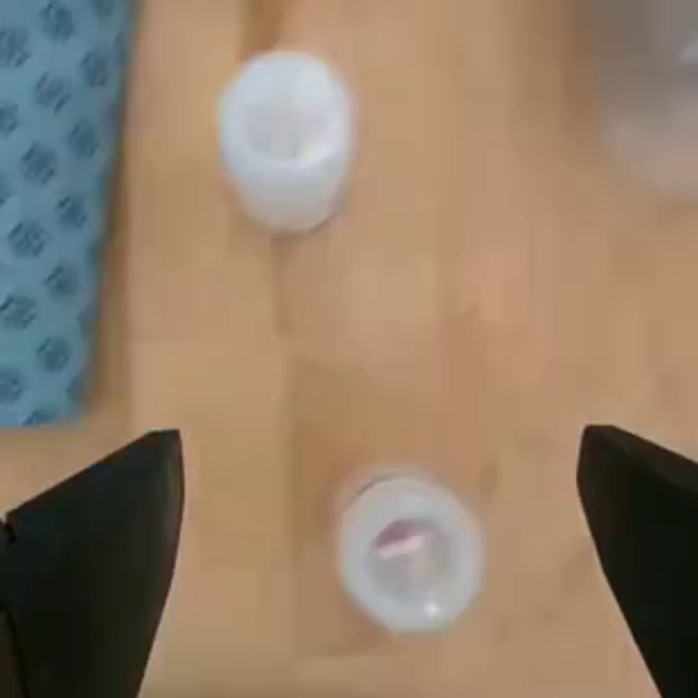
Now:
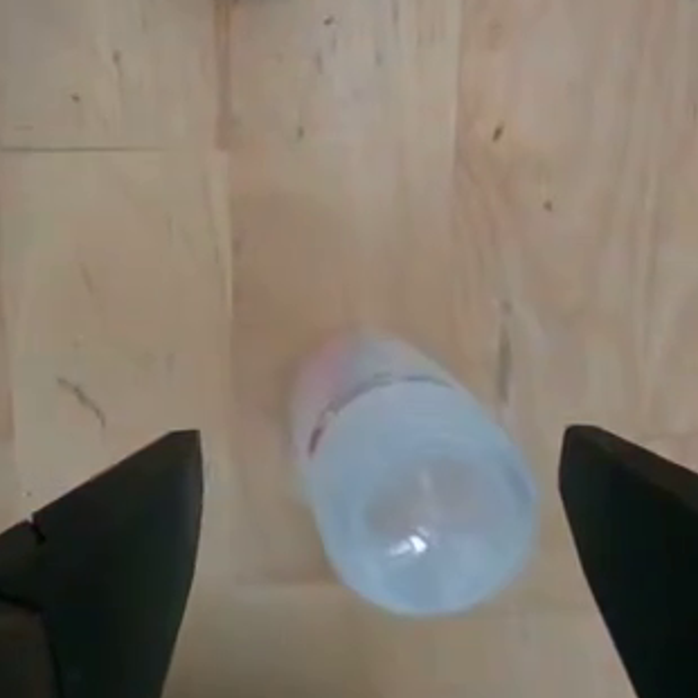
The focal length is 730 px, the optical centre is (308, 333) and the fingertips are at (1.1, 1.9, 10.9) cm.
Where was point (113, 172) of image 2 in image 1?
[207, 351]
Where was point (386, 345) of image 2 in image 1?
[401, 465]
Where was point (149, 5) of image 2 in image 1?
[231, 247]
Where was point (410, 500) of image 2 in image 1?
[406, 551]
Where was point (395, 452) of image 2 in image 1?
[395, 521]
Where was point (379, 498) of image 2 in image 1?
[383, 551]
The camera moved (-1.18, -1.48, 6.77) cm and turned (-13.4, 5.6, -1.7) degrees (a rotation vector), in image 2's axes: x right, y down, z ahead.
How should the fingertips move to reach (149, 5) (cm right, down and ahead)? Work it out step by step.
In image 1: (231, 247)
Lens distortion: small
Without the rotation = (231, 247) rotated by (13.4, -5.6, 1.7) degrees = (156, 59)
Disparity in y = 59 - 5 = 54 px
Pixels from centre = 59 - 333 = -274 px
Depth = (focal length × move down - pixels from centre × move ahead) / disparity = (730 × (-1.48) - (-274) × 6.77) / 54 = (-1080.4 - (-1854.98)) / 54 = 774.58 / 54 = 14.3 cm
Right of the camera = (x - centre x) × depth / focal length = (149 - 308) × 14.3 / 730 = -3.1 cm
Down from the camera = (y - centre y) × depth / focal length = (5 - 333) × 14.3 / 730 = -6.4 cm
Offset = (right, down, depth) - fingertips = (-3.1, -6.4, 14.3) - (1.1, 1.9, 10.9) = (-4.2, -8.3, 3.4) cm
Would the fingertips close on that exact spot? no
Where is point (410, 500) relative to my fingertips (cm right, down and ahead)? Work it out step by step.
In image 1: (406, 551)
Lens distortion: small
Without the rotation = (406, 551) rotated by (13.4, -5.6, 1.7) degrees = (328, 375)
Disparity in y = 375 - 500 = -125 px
Pixels from centre = 375 - 333 = 42 px
Depth = (focal length × move down - pixels from centre × move ahead) / disparity = (730 × (-1.48) - 42 × 6.77) / (-125) = (-1080.4 - 284.34) / (-125) = -1364.74 / (-125) = 10.9 cm
Right of the camera = (x - centre x) × depth / focal length = (410 - 308) × 10.9 / 730 = 1.5 cm
Down from the camera = (y - centre y) × depth / focal length = (500 - 333) × 10.9 / 730 = 2.5 cm
Offset = (right, down, depth) - fingertips = (1.5, 2.5, 10.9) - (1.1, 1.9, 10.9) = (0.4, 0.6, 0.0) cm
Would the fingertips close on that exact spot? yes
